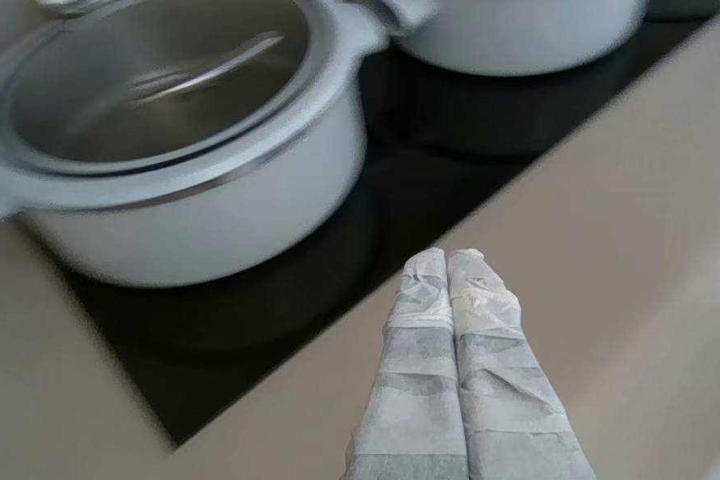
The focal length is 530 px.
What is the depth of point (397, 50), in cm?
65.1
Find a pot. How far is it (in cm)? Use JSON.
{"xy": [163, 208], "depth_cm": 37.7}
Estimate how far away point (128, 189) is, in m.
0.356
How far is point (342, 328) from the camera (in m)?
0.437
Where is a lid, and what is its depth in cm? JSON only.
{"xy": [156, 75], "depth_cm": 59.9}
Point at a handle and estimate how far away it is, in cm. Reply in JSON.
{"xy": [261, 42], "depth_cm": 57.7}
